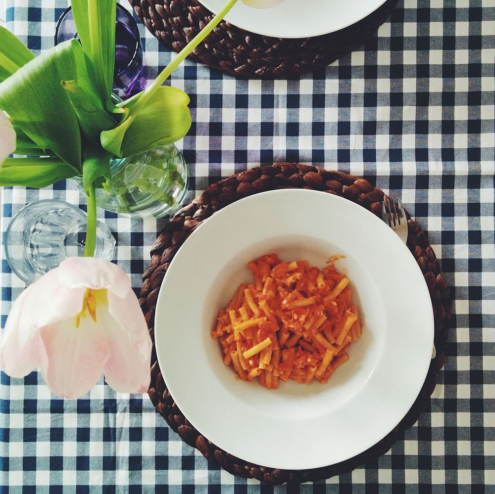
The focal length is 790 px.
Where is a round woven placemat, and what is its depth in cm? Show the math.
Location: (261, 185)
Edges: (280, 165), (295, 481)
Size in the image = sqrt((295 - 280)^2 + (481 - 165)^2) = 316 px
Actual size ≈ 34.8 cm
Depth = focal length * actual size / size in the image = 790 * 34.8 / 316 = 87.0 cm
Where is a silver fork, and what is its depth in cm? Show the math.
Location: (398, 225)
Edges: (387, 197), (435, 356)
Size in the image = sqrt((435 - 387)^2 + (356 - 197)^2) = 166 px
Actual size ≈ 18.0 cm
Depth = focal length * actual size / size in the image = 790 * 18.0 / 166 = 85.7 cm
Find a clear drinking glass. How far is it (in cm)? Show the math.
Location: (50, 238)
Edges: (4, 246), (109, 229)
Size in the image = sqrt((109 - 4)^2 + (246 - 229)^2) = 106 px
Actual size ≈ 11.7 cm
Depth = focal length * actual size / size in the image = 790 * 11.7 / 106 = 87.2 cm
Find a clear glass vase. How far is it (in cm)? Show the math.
Location: (145, 183)
Edges: (83, 191), (187, 170)
Size in the image = sqrt((187 - 83)^2 + (191 - 170)^2) = 106 px
Actual size ≈ 10.8 cm
Depth = focal length * actual size / size in the image = 790 * 10.8 / 106 = 80.5 cm
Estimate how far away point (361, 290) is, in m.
0.849
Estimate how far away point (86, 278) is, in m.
0.568
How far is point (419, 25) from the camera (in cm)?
87.1
